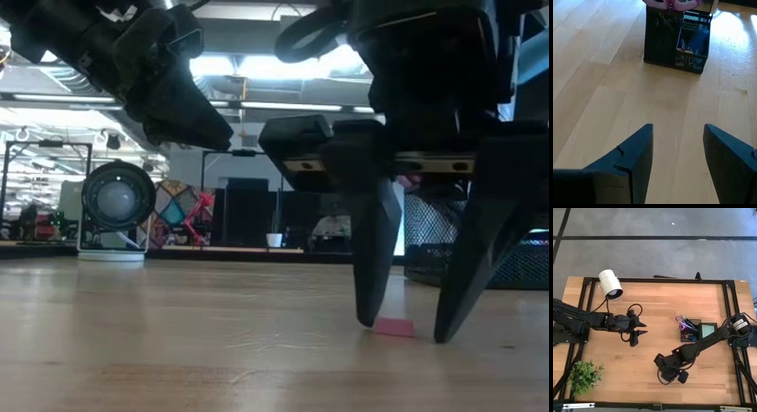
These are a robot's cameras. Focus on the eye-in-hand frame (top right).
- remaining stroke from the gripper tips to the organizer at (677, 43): 0.203 m
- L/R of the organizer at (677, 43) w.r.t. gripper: Right
